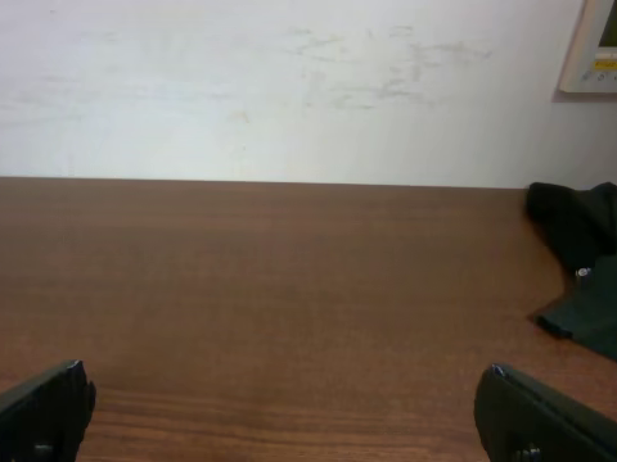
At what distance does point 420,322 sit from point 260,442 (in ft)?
0.574

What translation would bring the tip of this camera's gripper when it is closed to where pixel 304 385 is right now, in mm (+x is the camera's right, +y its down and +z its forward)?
(2, 78, 209)

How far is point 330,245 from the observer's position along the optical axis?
474 millimetres

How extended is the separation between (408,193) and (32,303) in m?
0.476

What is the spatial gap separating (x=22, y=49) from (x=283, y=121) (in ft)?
1.189

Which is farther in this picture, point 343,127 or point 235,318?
point 343,127

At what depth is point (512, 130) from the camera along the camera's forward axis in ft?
1.938

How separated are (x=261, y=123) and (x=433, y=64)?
24.0 cm

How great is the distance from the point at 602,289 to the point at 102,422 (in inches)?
17.41

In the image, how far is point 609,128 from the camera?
1.935 feet

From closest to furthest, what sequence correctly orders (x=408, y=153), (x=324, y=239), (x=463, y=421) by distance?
1. (x=463, y=421)
2. (x=324, y=239)
3. (x=408, y=153)

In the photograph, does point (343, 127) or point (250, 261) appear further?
point (343, 127)

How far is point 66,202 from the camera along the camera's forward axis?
21.47 inches

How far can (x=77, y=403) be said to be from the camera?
0.087 meters

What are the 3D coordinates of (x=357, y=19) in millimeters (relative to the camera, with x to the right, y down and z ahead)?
(61, -264, 522)

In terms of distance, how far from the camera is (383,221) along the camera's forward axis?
0.528 m

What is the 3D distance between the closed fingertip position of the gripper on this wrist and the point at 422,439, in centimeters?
21.8

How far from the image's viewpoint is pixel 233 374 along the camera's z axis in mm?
309

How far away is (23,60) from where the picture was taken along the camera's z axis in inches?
21.13

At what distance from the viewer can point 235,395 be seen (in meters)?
0.293

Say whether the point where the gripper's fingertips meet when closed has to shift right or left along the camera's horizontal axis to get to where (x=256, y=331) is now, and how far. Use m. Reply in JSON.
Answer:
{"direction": "left", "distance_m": 0.038}

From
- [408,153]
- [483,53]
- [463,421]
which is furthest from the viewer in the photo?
[408,153]

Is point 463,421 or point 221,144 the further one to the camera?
point 221,144

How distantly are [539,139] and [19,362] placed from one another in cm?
65.7

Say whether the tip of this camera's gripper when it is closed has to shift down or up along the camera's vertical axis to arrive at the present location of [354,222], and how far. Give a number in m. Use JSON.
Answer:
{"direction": "up", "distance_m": 0.045}

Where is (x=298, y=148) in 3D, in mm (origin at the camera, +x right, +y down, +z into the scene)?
(-15, -119, 601)

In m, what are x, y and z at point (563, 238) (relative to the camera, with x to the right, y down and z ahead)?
(0.291, 0.008, 0.493)
